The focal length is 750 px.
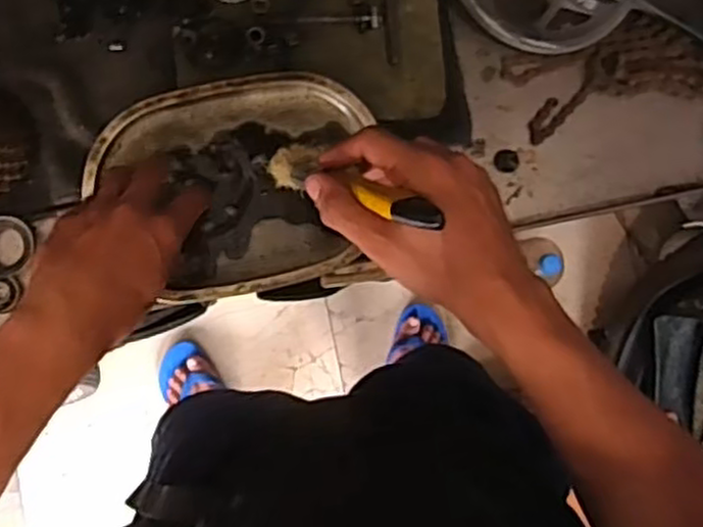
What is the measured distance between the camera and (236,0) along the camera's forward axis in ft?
1.892

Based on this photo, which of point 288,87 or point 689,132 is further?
point 689,132

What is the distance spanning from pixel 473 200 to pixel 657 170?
0.251 m

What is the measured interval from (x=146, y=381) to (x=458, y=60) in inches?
38.67

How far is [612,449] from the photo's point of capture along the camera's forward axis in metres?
0.425

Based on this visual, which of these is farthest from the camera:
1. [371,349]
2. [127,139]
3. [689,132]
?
[371,349]

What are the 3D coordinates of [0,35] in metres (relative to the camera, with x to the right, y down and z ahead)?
(-0.274, -0.179, 0.561)

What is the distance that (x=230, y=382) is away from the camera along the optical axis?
1.407 meters

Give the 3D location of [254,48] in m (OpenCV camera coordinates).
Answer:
(-0.076, -0.169, 0.568)

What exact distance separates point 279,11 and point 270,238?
182mm

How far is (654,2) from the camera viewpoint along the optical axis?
59.4 cm

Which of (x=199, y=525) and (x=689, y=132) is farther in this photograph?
(x=689, y=132)

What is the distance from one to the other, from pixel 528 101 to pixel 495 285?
0.236m

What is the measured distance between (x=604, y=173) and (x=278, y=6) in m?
0.295

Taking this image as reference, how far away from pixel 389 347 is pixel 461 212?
38.71 inches

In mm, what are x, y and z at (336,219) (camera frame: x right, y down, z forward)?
(-10, -29, 460)

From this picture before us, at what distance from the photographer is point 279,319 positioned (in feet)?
4.666

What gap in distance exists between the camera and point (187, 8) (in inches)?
22.63

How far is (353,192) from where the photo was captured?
0.456 m

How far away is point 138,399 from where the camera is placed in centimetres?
138.6

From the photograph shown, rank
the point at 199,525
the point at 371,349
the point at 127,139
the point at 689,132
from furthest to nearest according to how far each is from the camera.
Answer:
the point at 371,349
the point at 689,132
the point at 127,139
the point at 199,525

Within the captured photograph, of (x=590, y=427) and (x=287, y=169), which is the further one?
(x=287, y=169)

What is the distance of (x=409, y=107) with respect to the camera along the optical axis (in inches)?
23.17
